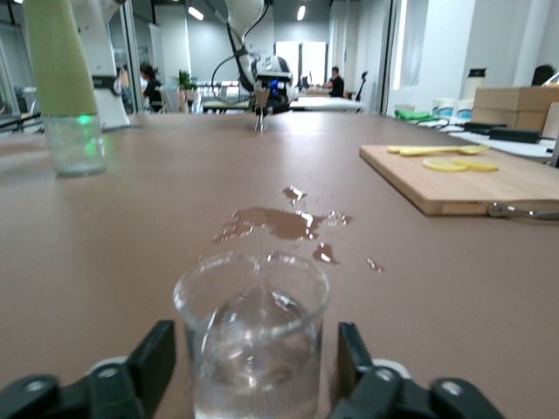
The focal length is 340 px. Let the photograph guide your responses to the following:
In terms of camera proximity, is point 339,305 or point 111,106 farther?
point 111,106

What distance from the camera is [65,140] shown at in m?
0.463

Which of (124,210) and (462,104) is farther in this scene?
(462,104)

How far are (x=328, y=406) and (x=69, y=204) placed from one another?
1.147ft

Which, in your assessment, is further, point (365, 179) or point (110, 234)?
point (365, 179)

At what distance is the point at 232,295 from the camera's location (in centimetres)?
18.0

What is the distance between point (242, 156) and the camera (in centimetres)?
62.1

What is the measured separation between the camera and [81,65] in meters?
0.455

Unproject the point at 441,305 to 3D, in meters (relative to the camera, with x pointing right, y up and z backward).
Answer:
(0.094, -0.056, -0.197)

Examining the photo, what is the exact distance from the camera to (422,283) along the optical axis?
0.723 feet

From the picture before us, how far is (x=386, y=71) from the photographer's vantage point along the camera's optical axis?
4.985 ft

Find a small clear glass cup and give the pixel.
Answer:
[251, 335]

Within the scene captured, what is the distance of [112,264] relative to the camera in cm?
24.2

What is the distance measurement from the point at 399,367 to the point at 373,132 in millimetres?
896

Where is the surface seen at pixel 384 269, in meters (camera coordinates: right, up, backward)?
(0.072, -0.041, -0.237)

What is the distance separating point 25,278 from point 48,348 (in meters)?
0.087

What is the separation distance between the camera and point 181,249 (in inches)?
10.44

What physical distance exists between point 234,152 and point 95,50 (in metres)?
0.575
